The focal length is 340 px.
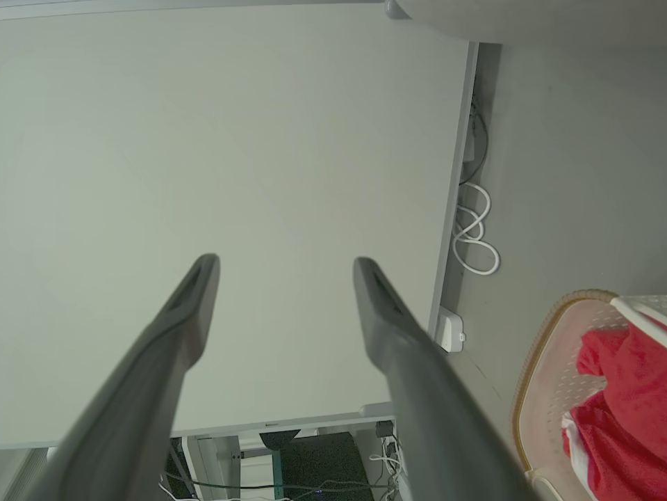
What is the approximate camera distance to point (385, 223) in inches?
29.10

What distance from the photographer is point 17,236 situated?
0.57 meters

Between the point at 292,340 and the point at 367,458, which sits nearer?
the point at 292,340

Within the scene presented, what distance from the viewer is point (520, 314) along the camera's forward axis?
691 millimetres

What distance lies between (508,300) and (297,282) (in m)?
0.43

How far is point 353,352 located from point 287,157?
50.9cm

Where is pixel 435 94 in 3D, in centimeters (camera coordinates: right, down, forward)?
(18.8, -29.0, 65.3)

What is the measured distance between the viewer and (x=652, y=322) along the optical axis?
300mm

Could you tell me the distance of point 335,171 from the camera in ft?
2.19

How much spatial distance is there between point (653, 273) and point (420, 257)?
0.40 m

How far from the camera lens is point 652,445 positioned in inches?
13.43

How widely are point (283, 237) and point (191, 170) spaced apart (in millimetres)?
223

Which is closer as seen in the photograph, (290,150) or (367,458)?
(290,150)

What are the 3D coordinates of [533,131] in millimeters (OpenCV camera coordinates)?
(340, -203, 616)

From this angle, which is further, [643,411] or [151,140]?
[151,140]

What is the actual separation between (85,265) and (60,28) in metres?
0.42

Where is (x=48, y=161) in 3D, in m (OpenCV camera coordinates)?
(-0.508, -0.160, 0.537)

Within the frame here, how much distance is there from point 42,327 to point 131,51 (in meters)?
0.60

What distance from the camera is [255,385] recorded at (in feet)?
2.79

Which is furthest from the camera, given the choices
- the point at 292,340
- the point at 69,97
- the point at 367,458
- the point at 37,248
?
the point at 367,458

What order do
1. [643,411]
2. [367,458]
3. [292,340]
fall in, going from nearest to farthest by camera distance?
[643,411] < [292,340] < [367,458]

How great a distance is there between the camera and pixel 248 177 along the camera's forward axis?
633 millimetres

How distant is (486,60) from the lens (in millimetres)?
710
